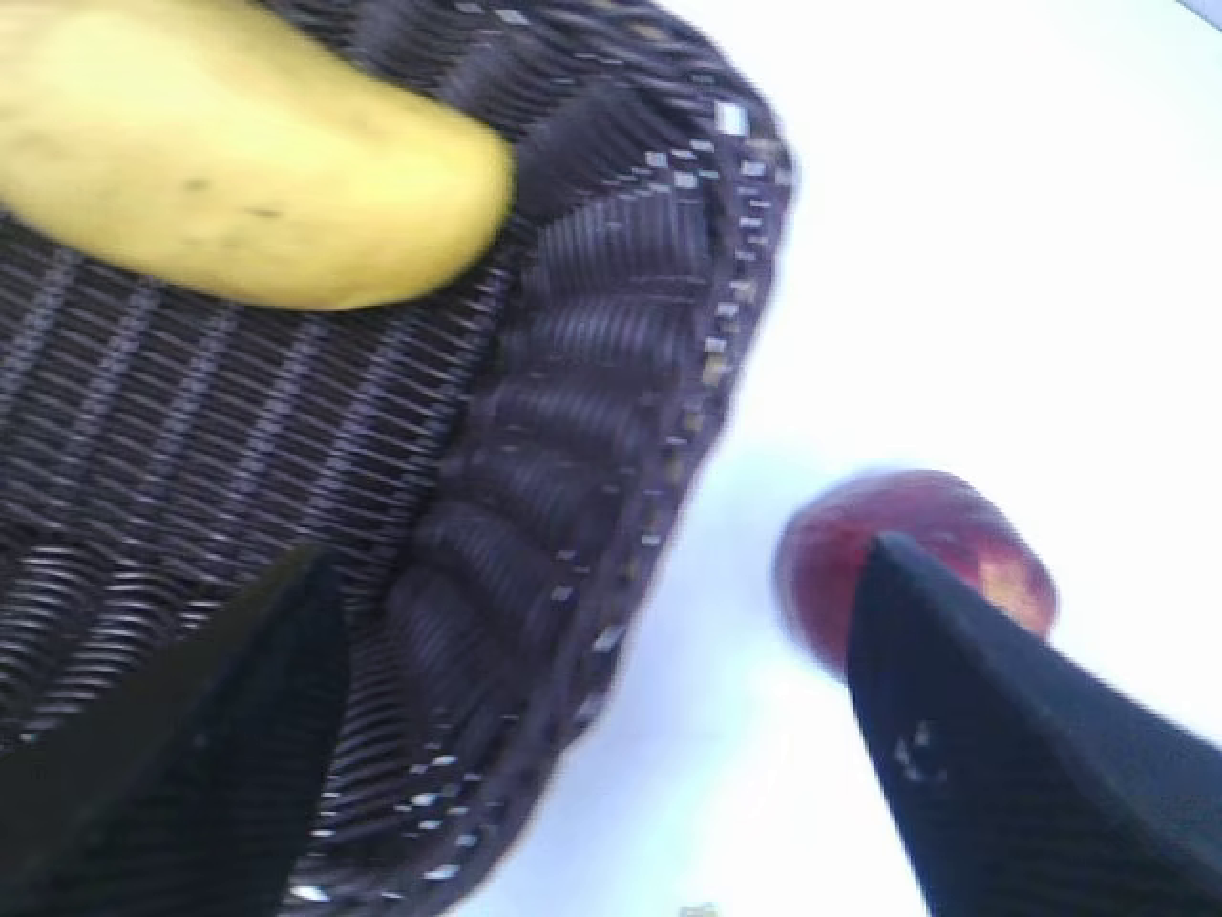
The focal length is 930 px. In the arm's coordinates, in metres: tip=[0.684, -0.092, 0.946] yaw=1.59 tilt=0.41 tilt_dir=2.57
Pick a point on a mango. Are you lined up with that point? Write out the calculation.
Mango: pixel (241, 172)
Spot straight below the gripper: (486, 483)
Offset right in the picture ≈ -0.051 m
Offset up in the picture ≈ 0.069 m
Picture right, in the arm's axes = (cos(yaw), sin(yaw)) = (cos(1.59), sin(1.59)) = (-0.019, 1.000)
Picture up, in the arm's axes = (-sin(yaw), cos(yaw)) = (-1.000, -0.019)
Move = offset right × picture right + offset up × picture up = -0.051 × (-0.019, 1.000) + 0.069 × (-1.000, -0.019) = (-0.068, -0.052) m
New position = tip + move = (0.684, -0.092) + (-0.068, -0.052) = (0.616, -0.144) m
Distance to move = √((-0.068)² + (-0.052)²) = 0.086 m
Lined up (within 0.02 m)? 0.086 ≥ 0.02, so no
